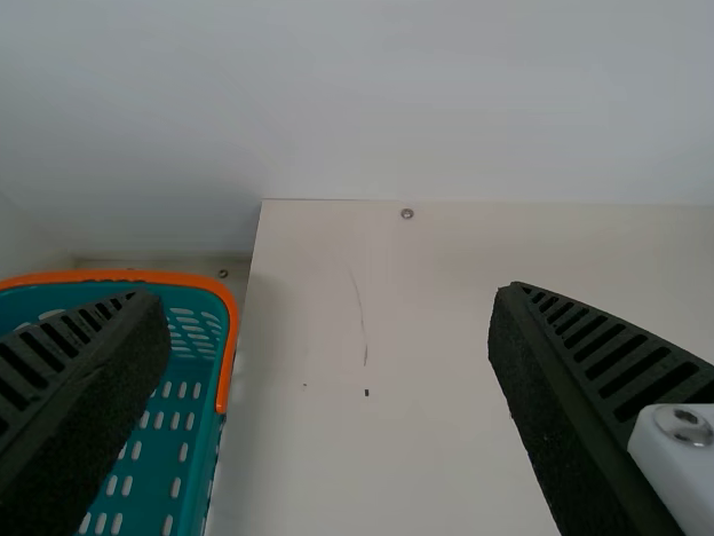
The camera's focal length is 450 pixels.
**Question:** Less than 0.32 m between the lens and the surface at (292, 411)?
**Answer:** Nope.

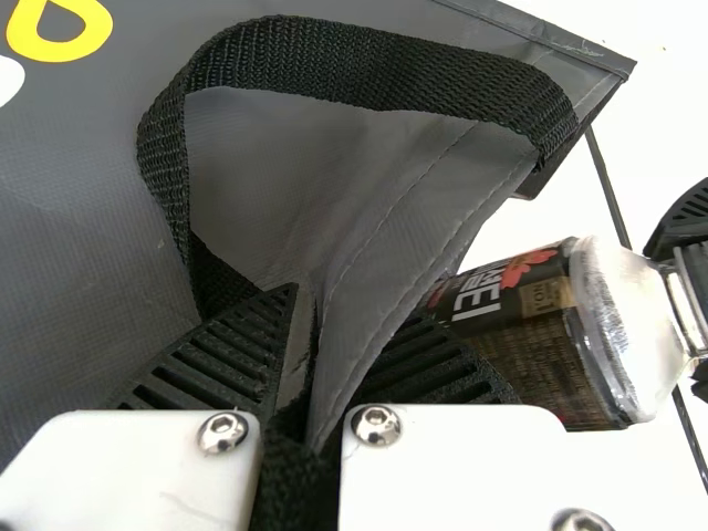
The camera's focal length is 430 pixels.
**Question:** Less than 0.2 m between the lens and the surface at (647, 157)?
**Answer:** Nope.

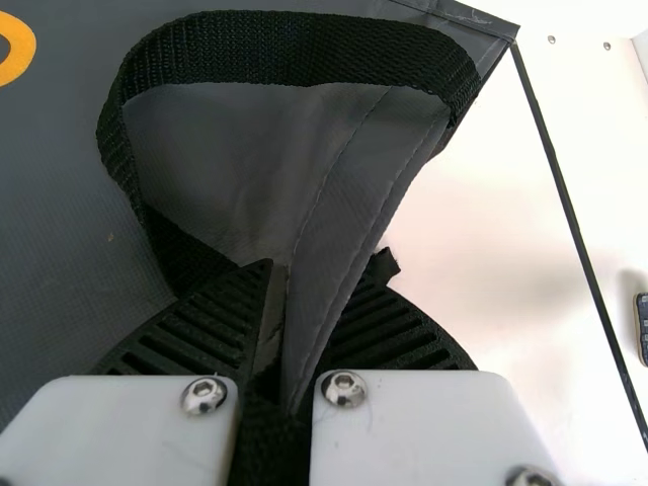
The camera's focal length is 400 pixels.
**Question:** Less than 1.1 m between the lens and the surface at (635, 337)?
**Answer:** Yep.

